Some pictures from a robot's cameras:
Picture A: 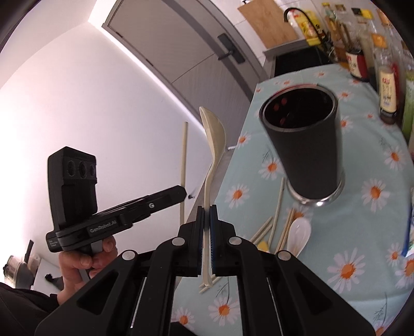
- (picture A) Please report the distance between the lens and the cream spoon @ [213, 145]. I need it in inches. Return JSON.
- {"answer_in": 4.6}
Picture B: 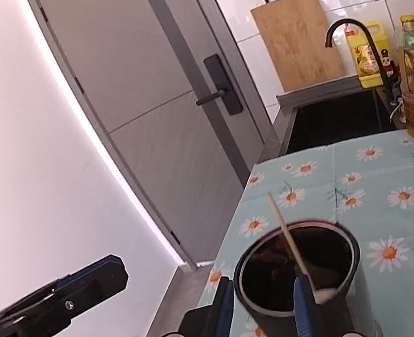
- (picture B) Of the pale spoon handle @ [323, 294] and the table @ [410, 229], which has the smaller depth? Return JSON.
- {"answer": "pale spoon handle"}
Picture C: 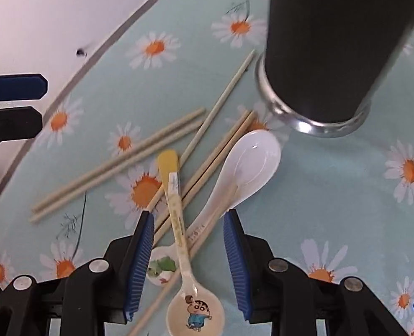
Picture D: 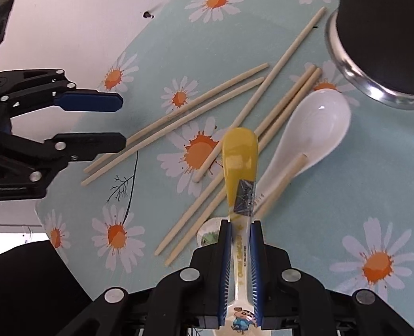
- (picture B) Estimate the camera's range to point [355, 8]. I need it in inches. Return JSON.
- {"answer_in": 34.6}
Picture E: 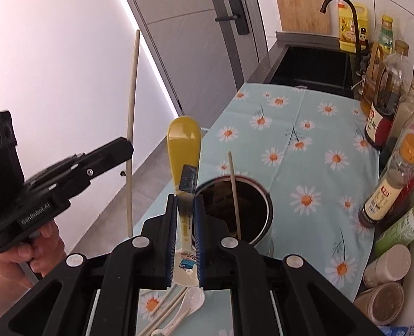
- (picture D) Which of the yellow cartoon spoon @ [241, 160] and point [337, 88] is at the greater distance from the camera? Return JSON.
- {"answer": "point [337, 88]"}
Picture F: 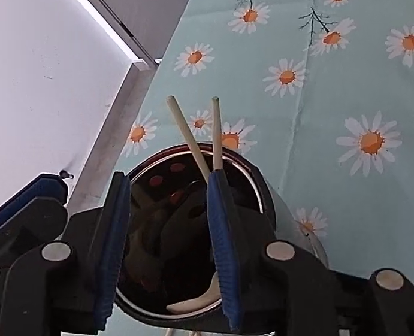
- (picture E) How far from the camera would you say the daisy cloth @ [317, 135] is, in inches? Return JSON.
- {"answer_in": 18.7}
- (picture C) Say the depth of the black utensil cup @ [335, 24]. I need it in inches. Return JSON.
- {"answer_in": 4.3}
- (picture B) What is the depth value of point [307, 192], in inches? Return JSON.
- {"answer_in": 22.5}
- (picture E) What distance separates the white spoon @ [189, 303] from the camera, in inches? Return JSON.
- {"answer_in": 12.3}
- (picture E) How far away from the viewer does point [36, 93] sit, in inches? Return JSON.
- {"answer_in": 35.8}
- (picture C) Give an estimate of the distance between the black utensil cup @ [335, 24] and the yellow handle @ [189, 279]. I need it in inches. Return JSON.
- {"answer_in": 7.2}
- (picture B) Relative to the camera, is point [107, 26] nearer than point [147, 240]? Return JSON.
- {"answer": true}
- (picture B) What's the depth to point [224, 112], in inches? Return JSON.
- {"answer_in": 51.7}
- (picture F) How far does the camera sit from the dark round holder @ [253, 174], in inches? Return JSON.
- {"answer_in": 7.5}
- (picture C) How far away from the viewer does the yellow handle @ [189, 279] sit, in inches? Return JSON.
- {"answer_in": 6.6}
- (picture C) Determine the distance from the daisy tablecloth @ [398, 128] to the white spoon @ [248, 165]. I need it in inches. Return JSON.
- {"answer_in": 6.4}
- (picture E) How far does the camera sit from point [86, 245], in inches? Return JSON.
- {"answer_in": 55.0}
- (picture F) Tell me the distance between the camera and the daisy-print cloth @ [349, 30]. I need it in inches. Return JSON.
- {"answer_in": 15.5}
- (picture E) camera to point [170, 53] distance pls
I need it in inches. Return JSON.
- {"answer_in": 54.2}
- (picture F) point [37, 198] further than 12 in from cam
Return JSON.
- {"answer": false}
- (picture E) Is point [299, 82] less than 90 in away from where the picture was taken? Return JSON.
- {"answer": true}
